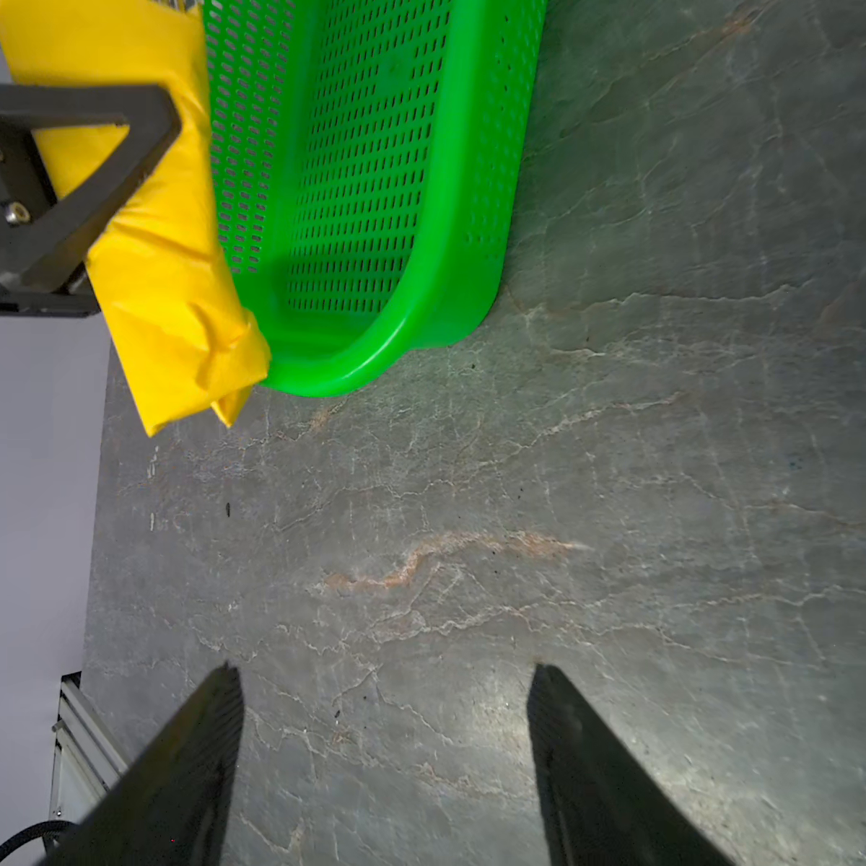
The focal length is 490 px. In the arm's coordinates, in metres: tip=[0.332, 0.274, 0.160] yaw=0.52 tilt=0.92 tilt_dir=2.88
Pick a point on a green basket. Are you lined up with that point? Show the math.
Green basket: pixel (369, 97)
Spot straight below the gripper: (619, 581)
Error right in the picture: about -0.130 m
Error up in the picture: about 0.268 m
Picture right, in the arm's axes = (cos(yaw), sin(yaw)) = (cos(0.52), sin(0.52)) = (0.868, 0.497)
Picture up, in the arm's axes = (-sin(yaw), cos(yaw)) = (-0.497, 0.868)
Move = error right * picture right + error up * picture up = -0.130 * (0.868, 0.497) + 0.268 * (-0.497, 0.868) = (-0.246, 0.168) m
Goal = tip + move = (0.332, 0.274) + (-0.246, 0.168) = (0.086, 0.442) m
Length of the move = sqrt((-0.246)^2 + 0.168^2) = 0.298 m
Lined up (within 0.02 m)? 0.298 >= 0.02, so no
